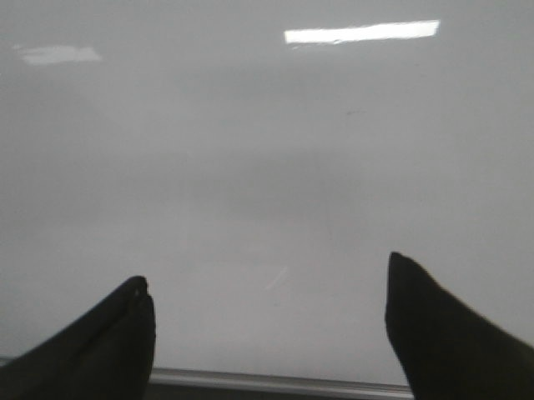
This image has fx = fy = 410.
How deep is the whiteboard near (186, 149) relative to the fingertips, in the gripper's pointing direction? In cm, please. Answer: 21.6 cm
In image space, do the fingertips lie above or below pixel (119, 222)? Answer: Below
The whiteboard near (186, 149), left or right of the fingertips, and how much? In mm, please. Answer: Left by 66 mm
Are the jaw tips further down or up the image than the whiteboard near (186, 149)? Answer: Down
